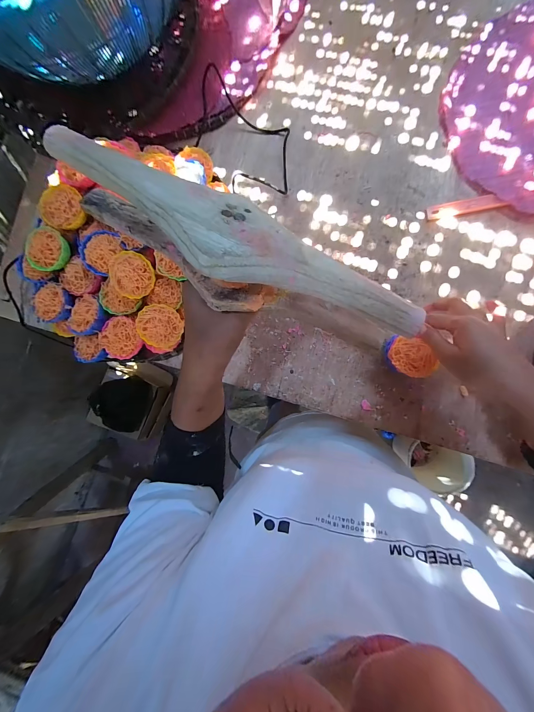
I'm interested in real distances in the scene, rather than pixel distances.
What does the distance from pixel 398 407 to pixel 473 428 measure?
0.108m

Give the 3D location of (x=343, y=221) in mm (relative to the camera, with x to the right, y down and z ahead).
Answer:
(121, -213, 417)

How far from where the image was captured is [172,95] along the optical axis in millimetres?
421

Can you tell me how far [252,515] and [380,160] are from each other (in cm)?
51.7

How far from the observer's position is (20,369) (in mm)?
828

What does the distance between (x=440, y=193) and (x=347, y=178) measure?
0.143 meters

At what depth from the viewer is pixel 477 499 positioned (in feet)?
3.857

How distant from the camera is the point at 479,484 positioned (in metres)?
1.176

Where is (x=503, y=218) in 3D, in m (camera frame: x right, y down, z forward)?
(0.355, -0.207, 0.397)

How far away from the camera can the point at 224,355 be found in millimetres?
240

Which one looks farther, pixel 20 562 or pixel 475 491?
pixel 475 491

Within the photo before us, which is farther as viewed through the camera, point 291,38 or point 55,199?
point 291,38

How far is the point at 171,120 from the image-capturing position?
1.395ft

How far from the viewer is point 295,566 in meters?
0.210

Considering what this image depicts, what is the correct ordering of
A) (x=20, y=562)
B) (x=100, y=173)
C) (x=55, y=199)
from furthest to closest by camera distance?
(x=20, y=562) → (x=55, y=199) → (x=100, y=173)

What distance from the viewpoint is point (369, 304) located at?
17.1 cm

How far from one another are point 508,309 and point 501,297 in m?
0.021

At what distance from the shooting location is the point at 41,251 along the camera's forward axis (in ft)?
1.164

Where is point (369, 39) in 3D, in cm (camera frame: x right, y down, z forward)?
(16.1, -49.8, 41.6)

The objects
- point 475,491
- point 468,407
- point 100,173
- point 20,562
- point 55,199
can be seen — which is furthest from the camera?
point 475,491

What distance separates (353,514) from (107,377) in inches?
46.04

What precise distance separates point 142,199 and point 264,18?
0.486 meters

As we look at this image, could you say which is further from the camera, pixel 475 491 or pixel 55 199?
pixel 475 491
